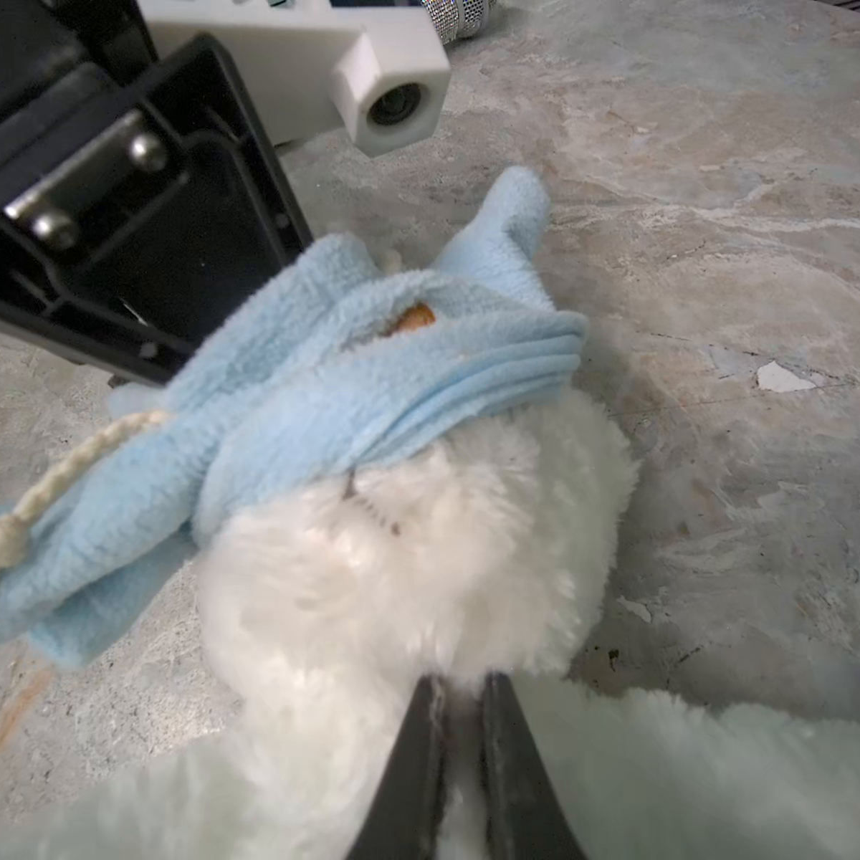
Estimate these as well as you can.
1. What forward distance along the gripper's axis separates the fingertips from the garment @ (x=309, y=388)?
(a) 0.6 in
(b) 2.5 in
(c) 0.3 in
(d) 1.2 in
(d) 1.2 in
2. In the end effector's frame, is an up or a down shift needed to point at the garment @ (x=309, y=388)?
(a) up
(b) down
(a) up
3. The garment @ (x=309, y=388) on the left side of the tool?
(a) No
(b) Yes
(b) Yes
